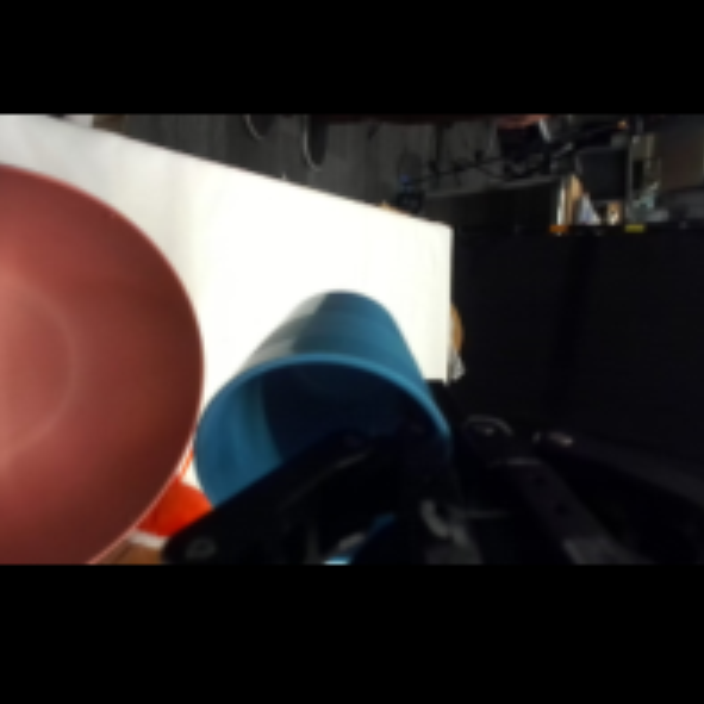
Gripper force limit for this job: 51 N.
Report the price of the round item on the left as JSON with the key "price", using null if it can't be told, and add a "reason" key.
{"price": null, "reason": "The photo doesn't show what it cost."}

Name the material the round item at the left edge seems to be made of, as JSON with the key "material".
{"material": "plastic"}

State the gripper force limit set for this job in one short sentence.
The gripper force limit is 51 N.

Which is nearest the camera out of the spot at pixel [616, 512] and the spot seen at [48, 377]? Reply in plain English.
Measured from the camera, the closer of the spot at pixel [616, 512] and the spot seen at [48, 377] is the spot at pixel [616, 512].

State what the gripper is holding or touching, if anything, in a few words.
A blue cup.

